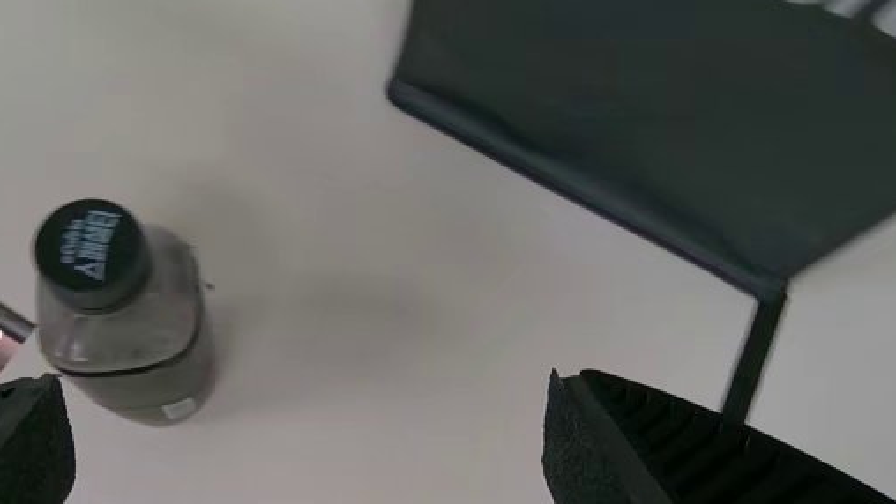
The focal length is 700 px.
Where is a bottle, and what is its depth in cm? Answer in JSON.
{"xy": [122, 312], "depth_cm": 26.0}
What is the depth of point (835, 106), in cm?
32.9
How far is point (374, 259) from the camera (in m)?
0.436
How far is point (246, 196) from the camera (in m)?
0.440
